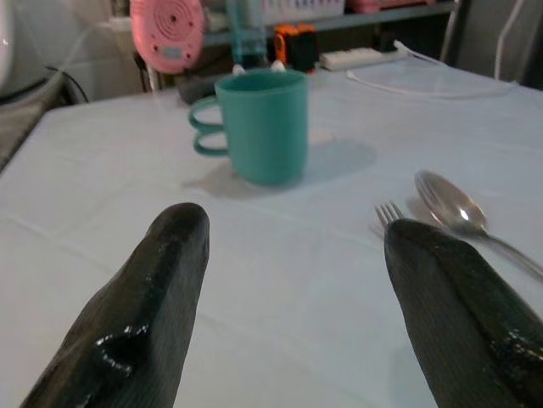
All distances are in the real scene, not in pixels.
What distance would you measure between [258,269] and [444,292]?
0.583ft

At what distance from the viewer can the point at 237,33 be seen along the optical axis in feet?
2.158

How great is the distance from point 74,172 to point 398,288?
40.3 cm

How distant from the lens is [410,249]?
0.283ft

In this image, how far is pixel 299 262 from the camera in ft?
0.789

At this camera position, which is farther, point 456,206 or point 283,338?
point 456,206

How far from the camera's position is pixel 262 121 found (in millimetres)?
277

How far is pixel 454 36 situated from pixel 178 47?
67.2cm

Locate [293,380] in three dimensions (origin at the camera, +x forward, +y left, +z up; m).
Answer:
(0.172, -0.010, -0.089)

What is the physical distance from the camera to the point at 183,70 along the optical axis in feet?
2.071

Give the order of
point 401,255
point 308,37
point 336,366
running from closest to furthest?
point 401,255 < point 336,366 < point 308,37

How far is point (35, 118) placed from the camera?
0.595m

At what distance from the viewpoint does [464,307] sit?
0.062 metres

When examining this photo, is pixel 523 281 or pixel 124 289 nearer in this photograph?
pixel 124 289

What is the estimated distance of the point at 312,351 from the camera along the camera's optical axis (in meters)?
0.184

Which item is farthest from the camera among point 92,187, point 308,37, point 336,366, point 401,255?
point 308,37

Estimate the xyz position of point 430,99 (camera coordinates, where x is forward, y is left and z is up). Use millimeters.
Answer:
(498, -230, 149)

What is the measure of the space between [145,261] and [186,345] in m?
0.026

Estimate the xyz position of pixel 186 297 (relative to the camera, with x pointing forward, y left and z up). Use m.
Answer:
(0.078, 0.020, -0.021)

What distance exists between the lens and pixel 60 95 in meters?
0.784

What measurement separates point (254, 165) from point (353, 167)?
0.104 meters

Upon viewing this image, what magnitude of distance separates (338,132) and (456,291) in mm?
372

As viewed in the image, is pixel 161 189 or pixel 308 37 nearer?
pixel 161 189
